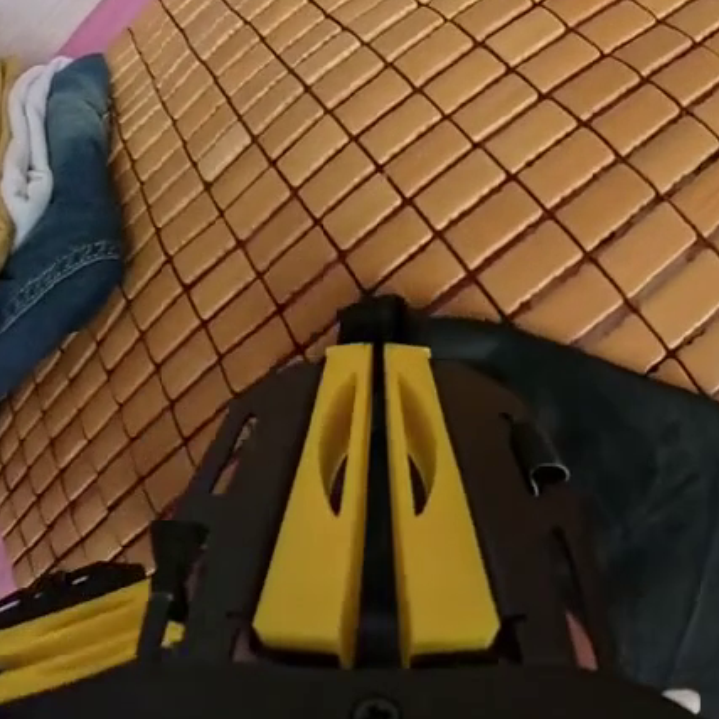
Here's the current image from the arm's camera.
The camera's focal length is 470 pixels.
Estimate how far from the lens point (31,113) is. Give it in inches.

12.3 in

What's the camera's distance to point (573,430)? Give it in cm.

17.9 cm

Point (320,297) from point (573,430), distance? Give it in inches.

5.5 in

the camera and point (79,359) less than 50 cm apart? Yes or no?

Yes

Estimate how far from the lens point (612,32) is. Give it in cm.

19.1 cm

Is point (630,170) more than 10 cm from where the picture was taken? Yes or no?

Yes

